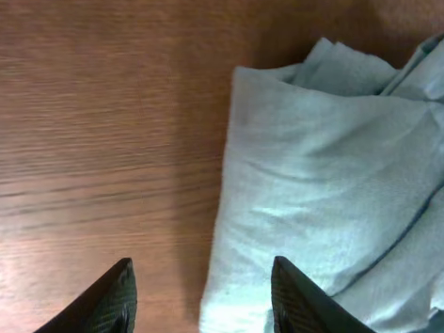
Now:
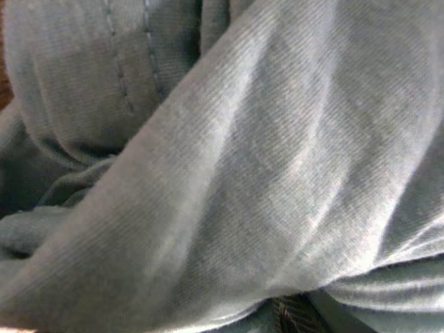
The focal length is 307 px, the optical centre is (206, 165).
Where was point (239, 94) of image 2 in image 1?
out of view
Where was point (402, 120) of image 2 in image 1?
out of view
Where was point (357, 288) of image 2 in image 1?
out of view
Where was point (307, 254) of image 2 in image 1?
out of view
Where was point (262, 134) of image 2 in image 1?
out of view
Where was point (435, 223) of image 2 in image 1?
out of view
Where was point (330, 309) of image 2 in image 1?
on the gripper
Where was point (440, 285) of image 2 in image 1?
out of view
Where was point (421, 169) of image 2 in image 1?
out of view
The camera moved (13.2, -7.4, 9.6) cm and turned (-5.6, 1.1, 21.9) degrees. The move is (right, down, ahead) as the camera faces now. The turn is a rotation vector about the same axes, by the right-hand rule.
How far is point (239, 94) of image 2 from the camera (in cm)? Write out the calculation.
Match in image 1: out of view, so can't triangulate
Depth by eye ≈ 5.4 cm
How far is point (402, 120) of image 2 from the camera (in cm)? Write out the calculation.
Match in image 1: out of view, so can't triangulate
Depth by eye ≈ 6.1 cm
